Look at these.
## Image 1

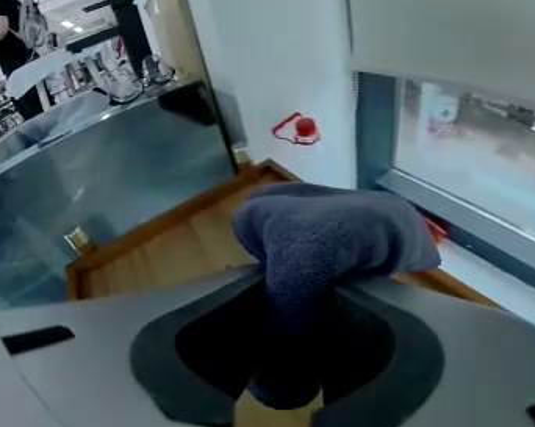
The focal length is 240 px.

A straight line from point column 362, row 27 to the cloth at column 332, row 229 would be 14.1 inches long.
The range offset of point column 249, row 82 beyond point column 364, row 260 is 7.9 inches.
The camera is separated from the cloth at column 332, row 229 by 3.7 inches.
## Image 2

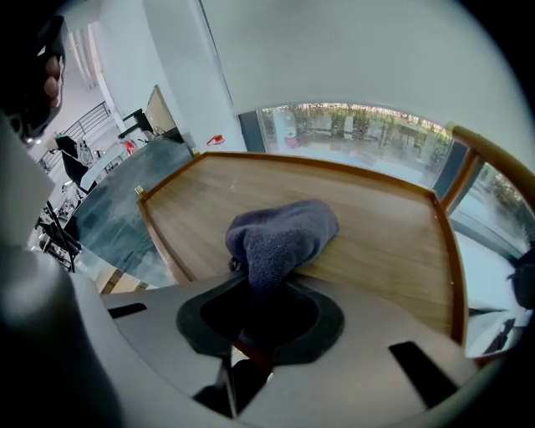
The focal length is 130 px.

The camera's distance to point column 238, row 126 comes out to 21.2 inches.
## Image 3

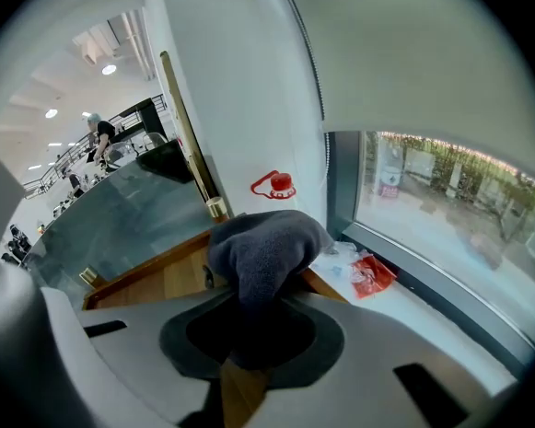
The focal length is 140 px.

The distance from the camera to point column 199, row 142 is 8.6 inches.
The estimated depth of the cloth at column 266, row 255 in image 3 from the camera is 3.7 inches.
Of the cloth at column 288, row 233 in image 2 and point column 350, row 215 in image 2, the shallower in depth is the cloth at column 288, row 233 in image 2.
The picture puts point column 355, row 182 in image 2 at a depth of 7.5 inches.
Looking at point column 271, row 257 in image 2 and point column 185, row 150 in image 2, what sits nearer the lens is point column 271, row 257 in image 2.
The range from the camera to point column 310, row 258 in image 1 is 3.6 inches.
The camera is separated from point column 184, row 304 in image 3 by 2.5 inches.
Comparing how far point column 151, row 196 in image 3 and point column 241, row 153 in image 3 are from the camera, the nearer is point column 151, row 196 in image 3.
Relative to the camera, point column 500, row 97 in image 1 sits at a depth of 6.7 inches.
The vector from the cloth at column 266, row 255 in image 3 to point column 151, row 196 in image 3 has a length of 7.2 inches.
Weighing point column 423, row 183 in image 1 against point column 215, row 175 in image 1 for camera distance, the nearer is point column 215, row 175 in image 1.
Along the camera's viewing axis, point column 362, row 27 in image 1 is 10.6 inches out.
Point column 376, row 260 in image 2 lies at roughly 4.1 inches from the camera.
